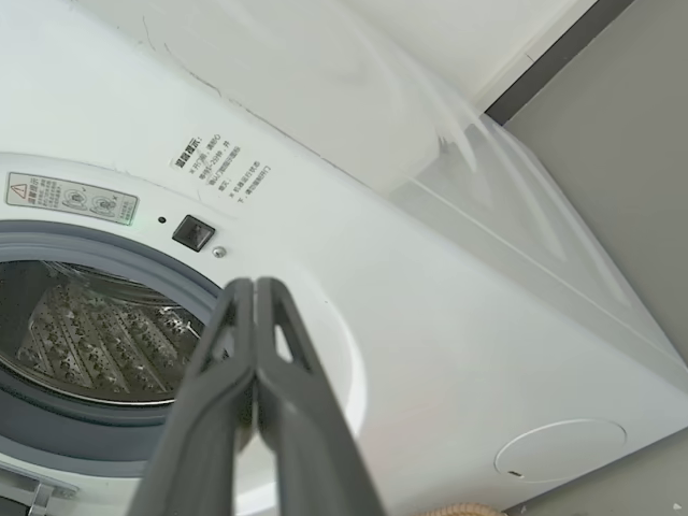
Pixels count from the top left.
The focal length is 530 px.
What's the depth of the surface at (522, 11) in this frame?
A. 524 millimetres
B. 321 millimetres
C. 856 millimetres
C
Which object lies further away from the lens, the surface at (238, 12) or the surface at (526, 458)?
A. the surface at (238, 12)
B. the surface at (526, 458)
B
am i right that the surface at (530, 130) is further from camera than the surface at (630, 407)
A. No
B. Yes
B
Is the surface at (390, 440) less than 300 millimetres from the camera?
A. No
B. Yes
A
How far is the surface at (522, 11) located from the surface at (526, 458)?
A. 656 millimetres
B. 329 millimetres
C. 1309 millimetres
D. 2610 millimetres
A
